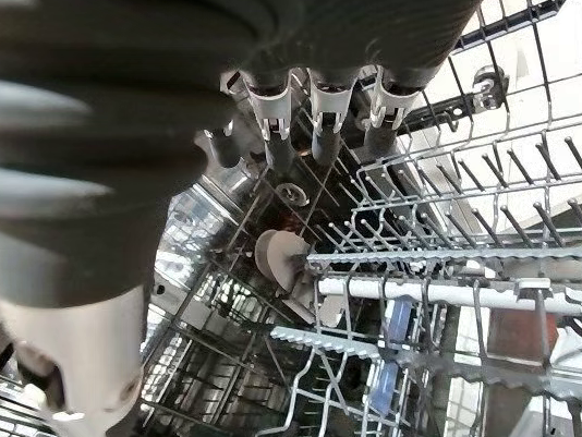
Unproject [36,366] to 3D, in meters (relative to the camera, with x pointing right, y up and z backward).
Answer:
(-0.048, -0.028, -0.062)

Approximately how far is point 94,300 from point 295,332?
23.0 cm

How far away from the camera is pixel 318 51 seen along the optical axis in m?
0.086

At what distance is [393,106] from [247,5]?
0.102 m

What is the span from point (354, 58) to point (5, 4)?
0.234 ft

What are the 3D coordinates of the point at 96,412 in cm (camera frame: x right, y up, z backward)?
(-4.3, -4.3, -7.1)

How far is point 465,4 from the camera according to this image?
0.256 feet

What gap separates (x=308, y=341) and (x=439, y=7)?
8.90 inches

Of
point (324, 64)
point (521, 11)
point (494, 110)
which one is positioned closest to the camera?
point (324, 64)

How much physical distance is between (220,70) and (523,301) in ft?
0.865

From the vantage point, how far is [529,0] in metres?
0.322

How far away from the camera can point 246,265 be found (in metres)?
0.335

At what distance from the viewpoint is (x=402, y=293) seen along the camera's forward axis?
0.303 m

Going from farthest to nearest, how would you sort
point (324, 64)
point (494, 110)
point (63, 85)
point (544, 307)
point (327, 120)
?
point (494, 110), point (544, 307), point (327, 120), point (324, 64), point (63, 85)

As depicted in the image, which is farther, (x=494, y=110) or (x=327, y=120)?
(x=494, y=110)

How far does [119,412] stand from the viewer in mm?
75

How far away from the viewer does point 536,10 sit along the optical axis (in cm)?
32.2

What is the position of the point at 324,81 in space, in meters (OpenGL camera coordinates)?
(0.012, 0.051, -0.135)

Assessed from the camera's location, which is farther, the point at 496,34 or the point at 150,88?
the point at 496,34

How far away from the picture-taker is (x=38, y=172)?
4.7cm

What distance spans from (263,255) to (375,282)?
111 mm

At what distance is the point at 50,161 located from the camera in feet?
0.153

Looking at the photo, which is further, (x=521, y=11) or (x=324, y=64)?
(x=521, y=11)
